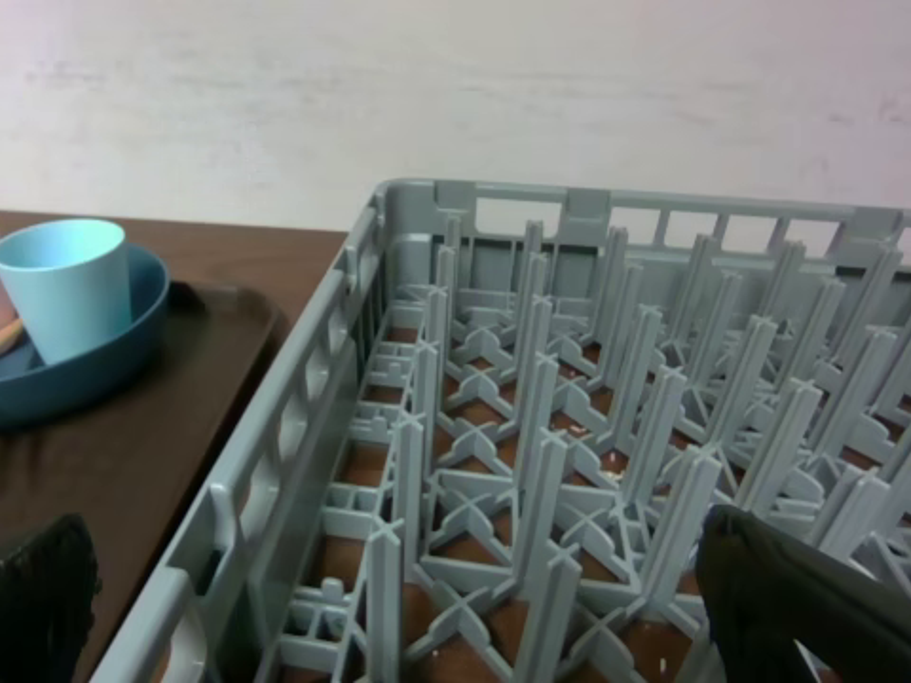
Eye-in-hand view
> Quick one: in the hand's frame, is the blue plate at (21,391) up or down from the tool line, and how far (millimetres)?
down: 95
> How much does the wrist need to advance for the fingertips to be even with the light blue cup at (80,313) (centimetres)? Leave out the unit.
26
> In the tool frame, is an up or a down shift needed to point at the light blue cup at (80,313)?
down
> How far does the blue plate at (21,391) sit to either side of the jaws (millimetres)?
left: 199
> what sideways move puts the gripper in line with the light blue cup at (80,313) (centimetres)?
left: 18
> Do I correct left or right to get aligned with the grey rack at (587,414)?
right
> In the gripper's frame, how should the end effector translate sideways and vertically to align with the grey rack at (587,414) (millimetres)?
right: 120, down: 120
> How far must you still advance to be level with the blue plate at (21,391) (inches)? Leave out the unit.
9
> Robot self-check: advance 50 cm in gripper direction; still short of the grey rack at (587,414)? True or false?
false
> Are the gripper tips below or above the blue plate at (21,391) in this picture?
below
